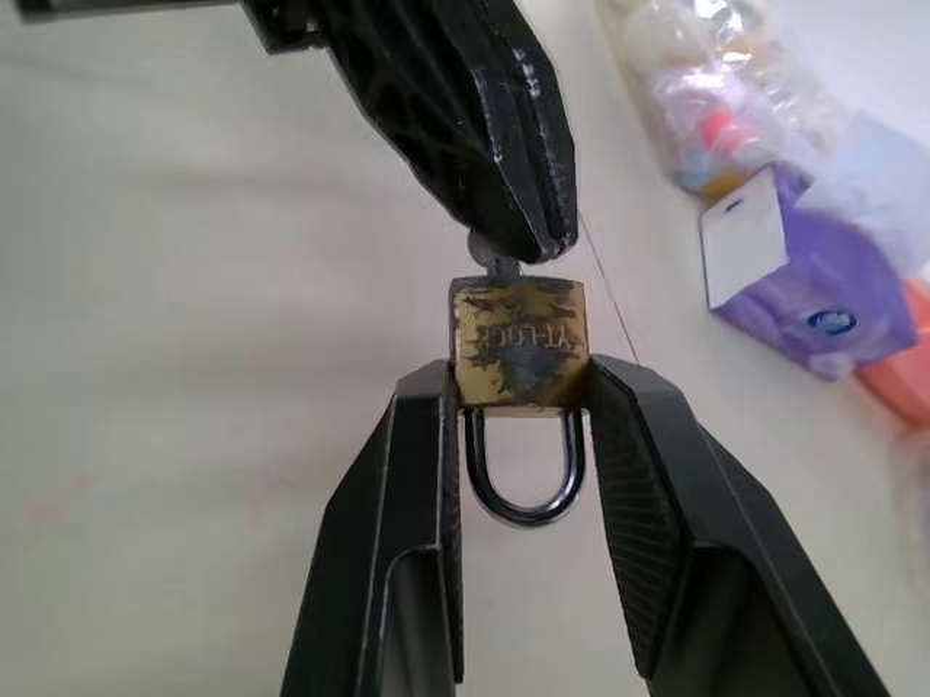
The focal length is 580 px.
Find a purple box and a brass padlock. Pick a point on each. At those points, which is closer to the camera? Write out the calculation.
Purple box: pixel (795, 276), depth ≈ 32.2 cm
Brass padlock: pixel (520, 355), depth ≈ 9.9 cm
Comparison: 9.9 < 32.2
Answer: brass padlock
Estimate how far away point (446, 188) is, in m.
0.107
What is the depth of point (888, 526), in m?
0.349
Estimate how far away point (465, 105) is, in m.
0.095
